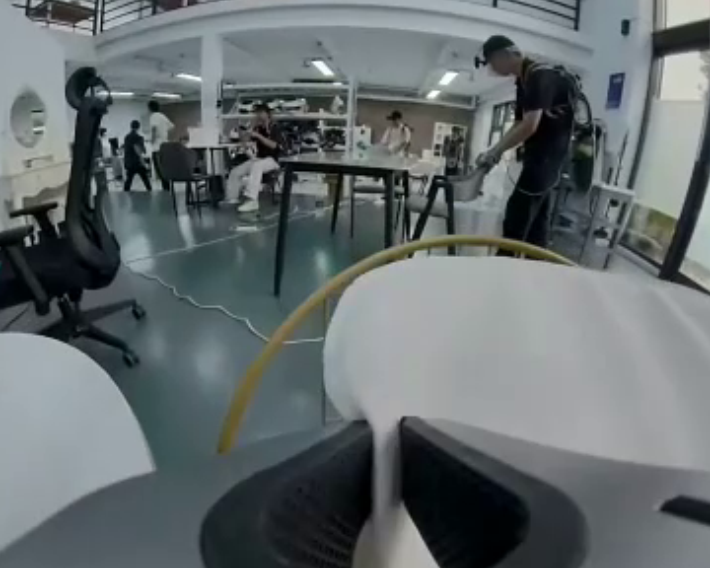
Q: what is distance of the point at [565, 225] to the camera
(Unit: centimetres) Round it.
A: 305 cm
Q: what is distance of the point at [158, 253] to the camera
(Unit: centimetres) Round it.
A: 210 cm
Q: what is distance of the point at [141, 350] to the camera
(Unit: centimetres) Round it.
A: 116 cm
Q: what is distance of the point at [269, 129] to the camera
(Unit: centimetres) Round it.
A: 329 cm
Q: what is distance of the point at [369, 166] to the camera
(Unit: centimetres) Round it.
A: 124 cm
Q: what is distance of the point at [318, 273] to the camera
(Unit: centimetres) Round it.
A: 191 cm
